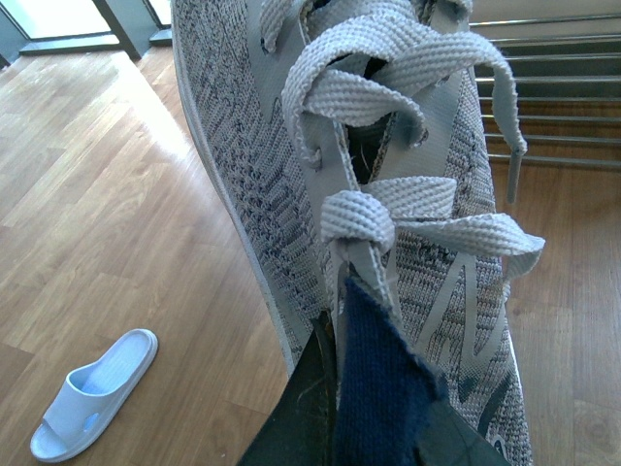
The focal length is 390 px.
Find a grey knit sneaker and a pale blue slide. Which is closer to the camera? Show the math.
Grey knit sneaker: pixel (253, 175), depth ≈ 11.2 cm
Pale blue slide: pixel (92, 394), depth ≈ 63.1 cm
Compare the depths: 11.2 < 63.1
Closer to the camera: grey knit sneaker
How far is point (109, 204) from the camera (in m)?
0.993
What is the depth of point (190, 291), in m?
0.751
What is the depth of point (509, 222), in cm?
8.4
